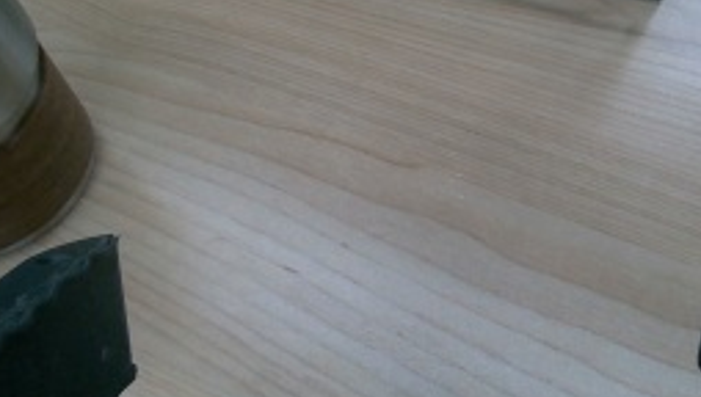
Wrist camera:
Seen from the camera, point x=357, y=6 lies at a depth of 0.23 m.
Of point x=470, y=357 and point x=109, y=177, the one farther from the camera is point x=109, y=177.
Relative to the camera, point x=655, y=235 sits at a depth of 0.17 m.
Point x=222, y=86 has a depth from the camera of 0.21 m.
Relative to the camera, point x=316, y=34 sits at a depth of 0.22 m.
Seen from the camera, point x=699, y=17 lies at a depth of 0.21 m.
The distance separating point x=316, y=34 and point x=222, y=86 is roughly 0.04 m.
